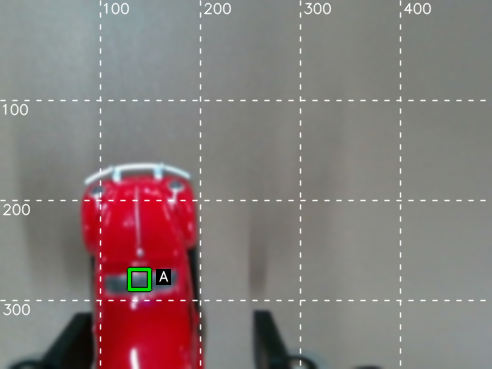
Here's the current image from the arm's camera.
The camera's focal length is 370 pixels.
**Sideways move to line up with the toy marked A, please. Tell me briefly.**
That's 1.0 cm to the left.

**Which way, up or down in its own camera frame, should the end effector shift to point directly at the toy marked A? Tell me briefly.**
Up, in the image.

